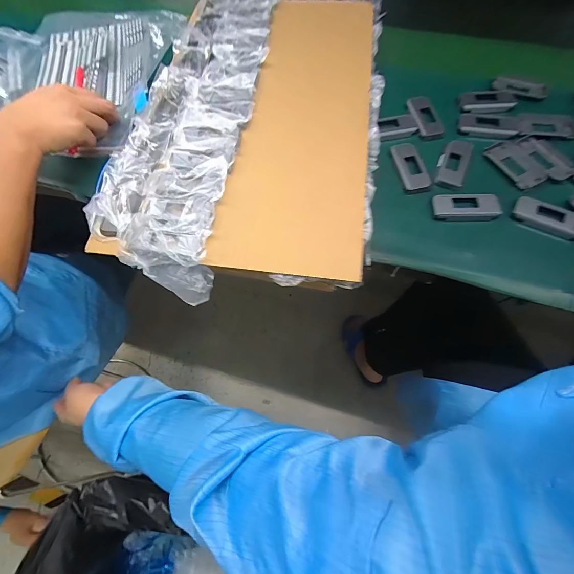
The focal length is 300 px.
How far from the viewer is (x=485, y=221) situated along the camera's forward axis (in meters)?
0.36

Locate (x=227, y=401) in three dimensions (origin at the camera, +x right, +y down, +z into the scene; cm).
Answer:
(-19.2, 36.9, 96.9)

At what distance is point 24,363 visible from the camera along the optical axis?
442mm

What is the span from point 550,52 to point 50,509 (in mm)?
1529

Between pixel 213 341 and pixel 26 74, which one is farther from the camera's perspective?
pixel 213 341

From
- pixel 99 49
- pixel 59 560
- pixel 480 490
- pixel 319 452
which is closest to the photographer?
pixel 480 490

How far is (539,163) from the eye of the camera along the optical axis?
1.245 ft

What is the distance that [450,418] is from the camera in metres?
0.44

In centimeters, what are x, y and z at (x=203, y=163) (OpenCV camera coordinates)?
(-9.9, -14.7, 35.9)

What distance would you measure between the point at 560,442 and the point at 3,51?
89.1 centimetres

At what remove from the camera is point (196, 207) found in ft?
1.09

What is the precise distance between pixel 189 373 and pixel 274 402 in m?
0.30

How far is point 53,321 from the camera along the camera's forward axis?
1.687ft

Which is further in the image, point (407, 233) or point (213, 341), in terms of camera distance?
point (213, 341)

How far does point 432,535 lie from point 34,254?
0.72 meters

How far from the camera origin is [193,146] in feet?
1.22

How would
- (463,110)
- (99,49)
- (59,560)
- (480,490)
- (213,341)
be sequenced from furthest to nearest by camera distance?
(213,341) > (99,49) > (463,110) > (59,560) > (480,490)

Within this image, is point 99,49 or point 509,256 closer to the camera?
point 509,256

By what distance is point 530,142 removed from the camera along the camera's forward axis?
0.39 metres

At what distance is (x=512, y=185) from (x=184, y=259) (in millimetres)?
396

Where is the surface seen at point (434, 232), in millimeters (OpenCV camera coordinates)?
(175, -66, 359)

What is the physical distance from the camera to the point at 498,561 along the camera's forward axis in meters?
0.13

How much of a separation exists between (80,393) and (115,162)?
12.63 inches
